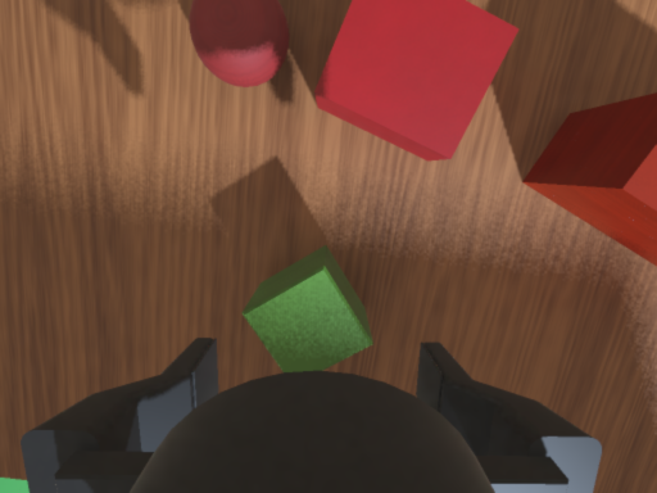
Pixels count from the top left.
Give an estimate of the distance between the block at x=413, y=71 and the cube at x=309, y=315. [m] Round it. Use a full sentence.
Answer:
As the crow flies, the block at x=413, y=71 to the cube at x=309, y=315 is 0.11 m.
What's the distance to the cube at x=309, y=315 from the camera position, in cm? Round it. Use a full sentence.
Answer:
Seen from the camera, the cube at x=309, y=315 lies at a depth of 15 cm.
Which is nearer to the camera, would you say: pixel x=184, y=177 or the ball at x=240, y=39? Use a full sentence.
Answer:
Looking at pixel x=184, y=177 and the ball at x=240, y=39, what sits nearer the lens is the ball at x=240, y=39.
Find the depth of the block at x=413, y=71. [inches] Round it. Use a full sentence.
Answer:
The range from the camera to the block at x=413, y=71 is 5 in.
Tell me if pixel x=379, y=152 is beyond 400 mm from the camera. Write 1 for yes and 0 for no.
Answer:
0
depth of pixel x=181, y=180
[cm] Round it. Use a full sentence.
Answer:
Pixel x=181, y=180 is at a depth of 19 cm.
